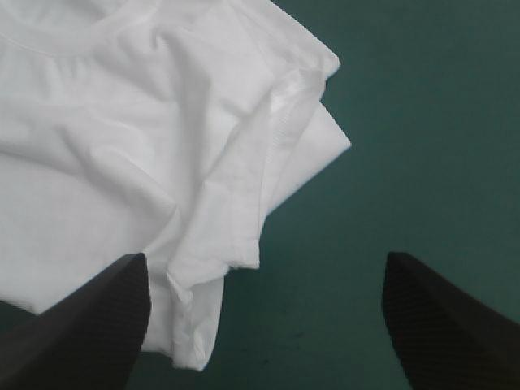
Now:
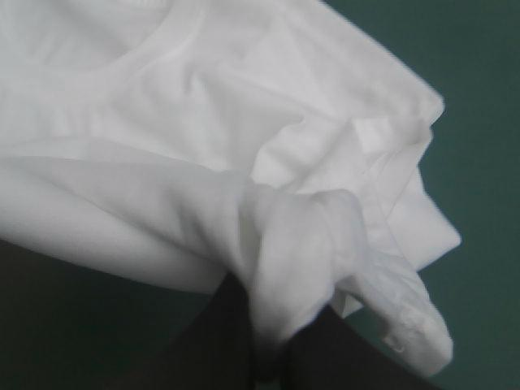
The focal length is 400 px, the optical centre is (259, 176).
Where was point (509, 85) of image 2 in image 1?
[383, 67]
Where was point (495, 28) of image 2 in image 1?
[376, 25]
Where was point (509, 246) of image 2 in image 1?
[378, 178]
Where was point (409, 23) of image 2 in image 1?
[317, 18]
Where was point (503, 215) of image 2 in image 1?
[375, 157]
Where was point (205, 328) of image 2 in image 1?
on the gripper
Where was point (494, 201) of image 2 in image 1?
[370, 147]
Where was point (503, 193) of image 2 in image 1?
[376, 142]
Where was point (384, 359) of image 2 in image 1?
on the gripper
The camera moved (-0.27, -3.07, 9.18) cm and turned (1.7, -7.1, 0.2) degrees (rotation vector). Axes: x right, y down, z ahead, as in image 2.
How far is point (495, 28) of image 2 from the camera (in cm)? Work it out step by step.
Match in image 1: (376, 25)
Lens distortion: small
With the camera's turn undone = (376, 25) rotated by (-1.7, 7.1, -0.2) degrees = (430, 31)
Disparity in x = 430 - 495 = -65 px
Pixels from centre = 430 - 259 = 171 px
Depth = (focal length * move right - pixels from centre * move ahead) / disparity = (400 * (-0.27) - 171 * 9.18) / (-65) = (-108 - 1569.78) / (-65) = -1677.78 / (-65) = 25.8 cm
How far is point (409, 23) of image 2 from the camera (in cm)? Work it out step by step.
Match in image 1: (317, 18)
Lens distortion: small
With the camera's turn undone = (317, 18) rotated by (-1.7, 7.1, -0.2) degrees = (367, 27)
Disparity in x = 367 - 409 = -42 px
Pixels from centre = 367 - 259 = 108 px
Depth = (focal length * move right - pixels from centre * move ahead) / disparity = (400 * (-0.27) - 108 * 9.18) / (-42) = (-108 - 991.44) / (-42) = -1099.44 / (-42) = 26.2 cm
